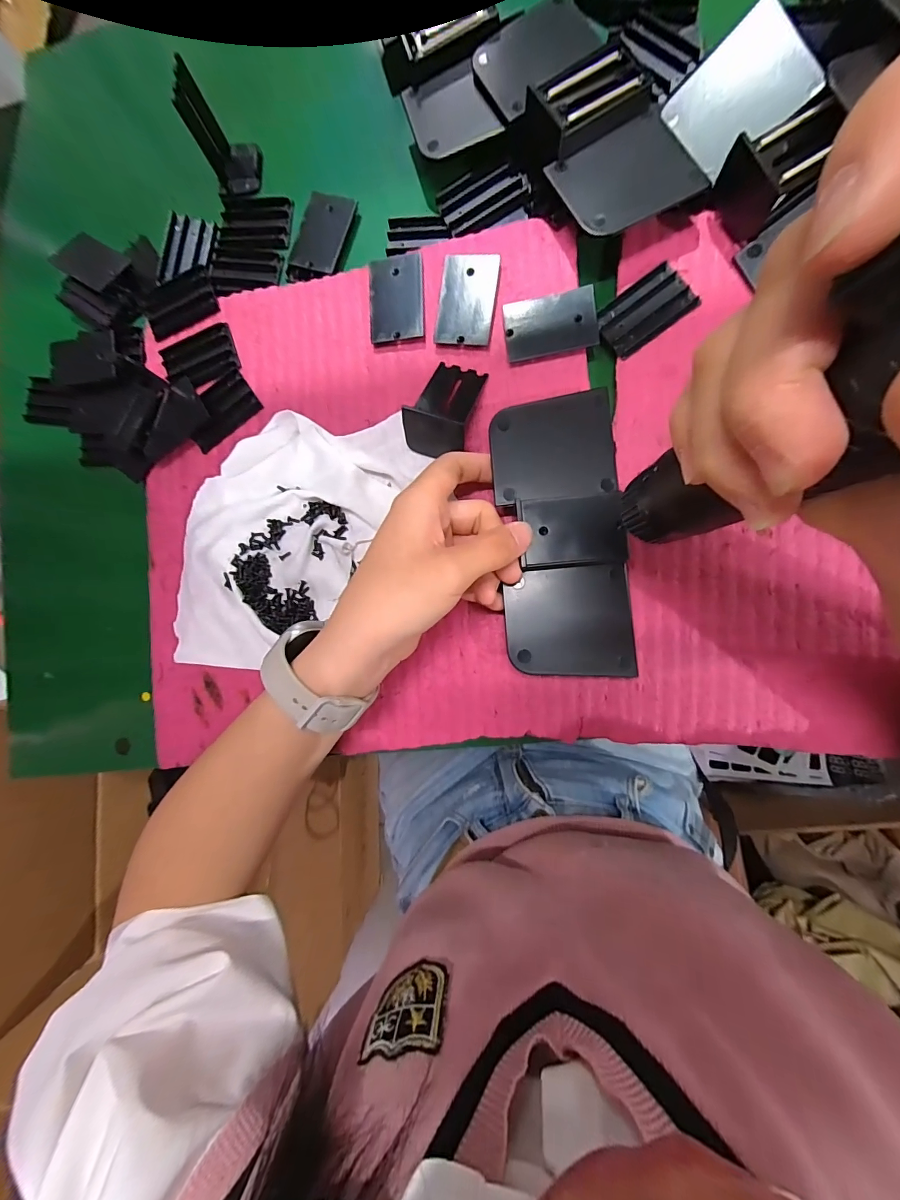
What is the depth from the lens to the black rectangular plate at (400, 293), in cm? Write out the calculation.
Edges: (394, 256), (397, 344)
Actual size across the line of sight ≈ 5.8 cm
Size in pixels = √((397 − 394)² + (344 − 256)²) = 88 px
Focal length ≈ 420 px
Distance = focal length × actual size ÷ size in pixels = 420 × 5.8 ÷ 88 = 27.7 cm
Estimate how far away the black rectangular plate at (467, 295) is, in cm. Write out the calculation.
Edges: (474, 254), (460, 346)
Actual size across the line of sight ≈ 5.9 cm
Size in pixels = √((474 − 460)² + (346 − 254)²) = 93 px
Distance = focal length × actual size ÷ size in pixels = 420 × 5.9 ÷ 93 = 26.6 cm
